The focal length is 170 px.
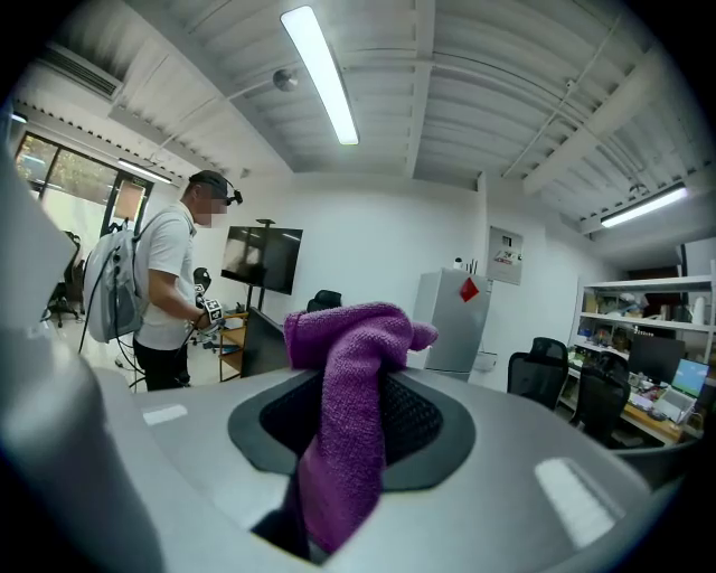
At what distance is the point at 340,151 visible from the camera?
1744 mm

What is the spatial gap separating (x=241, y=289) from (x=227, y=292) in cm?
29.7

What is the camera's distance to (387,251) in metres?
1.805

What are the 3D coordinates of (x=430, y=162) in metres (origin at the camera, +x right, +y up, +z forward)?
(0.869, 1.430, 1.663)

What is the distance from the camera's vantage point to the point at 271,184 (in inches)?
83.00

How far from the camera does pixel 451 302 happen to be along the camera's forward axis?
3.883ft

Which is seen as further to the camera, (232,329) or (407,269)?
(407,269)

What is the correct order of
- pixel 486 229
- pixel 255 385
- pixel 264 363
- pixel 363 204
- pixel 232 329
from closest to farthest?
pixel 255 385, pixel 264 363, pixel 232 329, pixel 486 229, pixel 363 204

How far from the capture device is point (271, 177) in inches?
83.47

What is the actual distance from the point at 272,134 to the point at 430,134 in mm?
1715

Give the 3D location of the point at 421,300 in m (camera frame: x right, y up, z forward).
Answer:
(0.610, -0.174, 1.541)

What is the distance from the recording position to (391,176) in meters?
1.840

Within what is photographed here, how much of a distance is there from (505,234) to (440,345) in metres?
1.380

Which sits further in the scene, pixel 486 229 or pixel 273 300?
pixel 273 300

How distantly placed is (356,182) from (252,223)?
1563mm

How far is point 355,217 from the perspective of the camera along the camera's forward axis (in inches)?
74.05

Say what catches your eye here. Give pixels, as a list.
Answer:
- cloth (347,414)

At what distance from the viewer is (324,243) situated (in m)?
1.925
